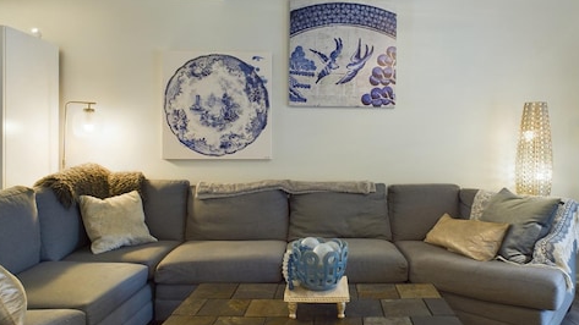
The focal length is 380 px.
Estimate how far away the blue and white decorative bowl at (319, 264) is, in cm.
163.6
